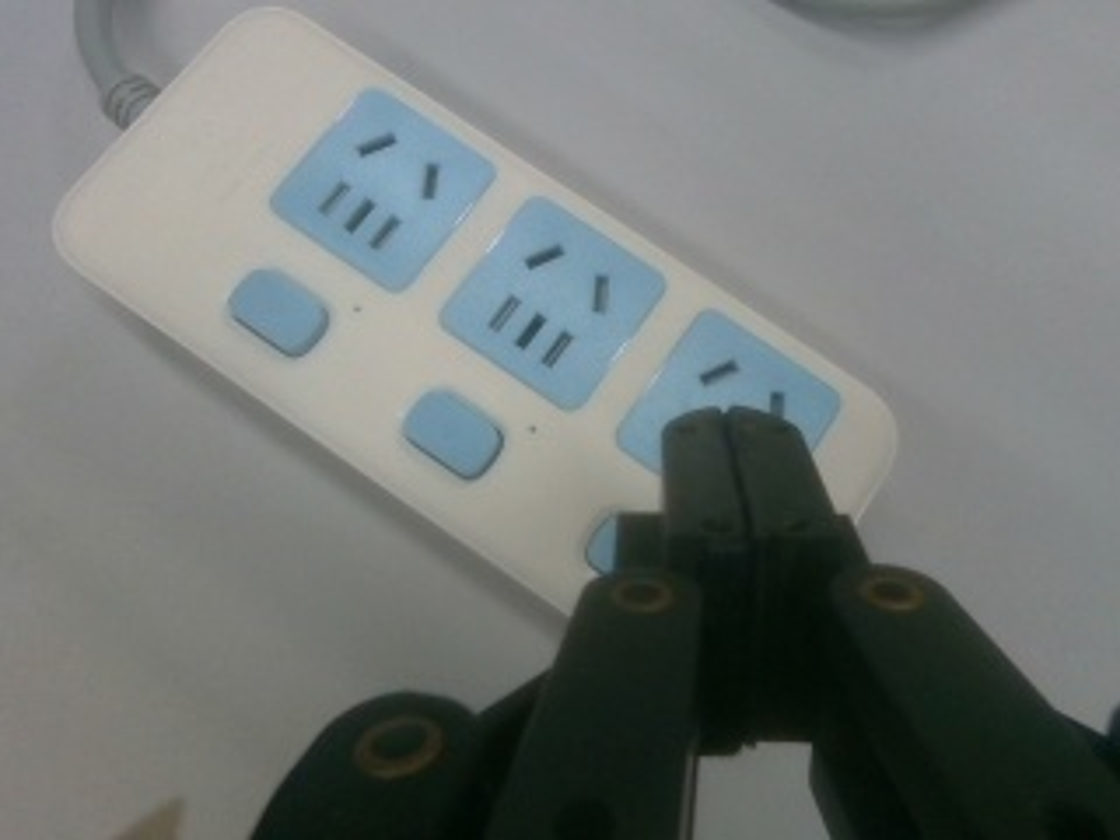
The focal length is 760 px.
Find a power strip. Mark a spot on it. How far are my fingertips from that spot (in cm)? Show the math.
Where the fingertips would meet: pixel (717, 464), depth ≈ 11.2 cm
Power strip: pixel (386, 274), depth ≈ 15.1 cm
Ahead = object depth − fingertip depth = 15.1 − 11.2 = 3.9 cm
Right of the fingertips ≈ -6.2 cm
Down from the fingertips ≈ -3.5 cm
Total distance = √(ahead² + right² + down²) = √(3.9² + (-6.2)² + (-3.5)²) = 8.1 cm
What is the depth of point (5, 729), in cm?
15.7
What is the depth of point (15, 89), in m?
0.183
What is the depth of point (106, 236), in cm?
14.9
